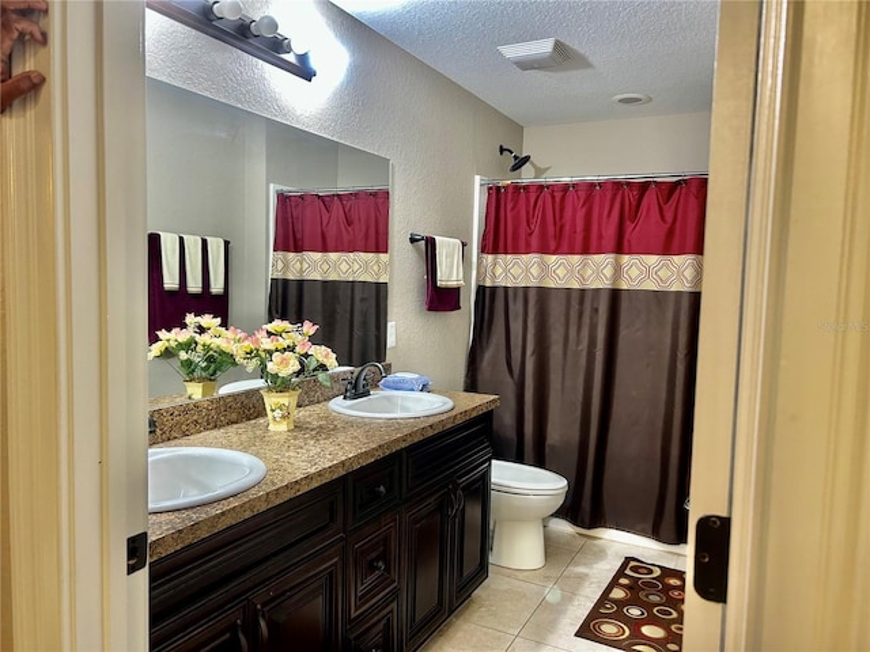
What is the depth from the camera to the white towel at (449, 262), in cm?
314.8
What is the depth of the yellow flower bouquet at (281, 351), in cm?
206.2
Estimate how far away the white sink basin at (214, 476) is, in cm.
165.6
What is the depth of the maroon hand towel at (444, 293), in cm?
306.3
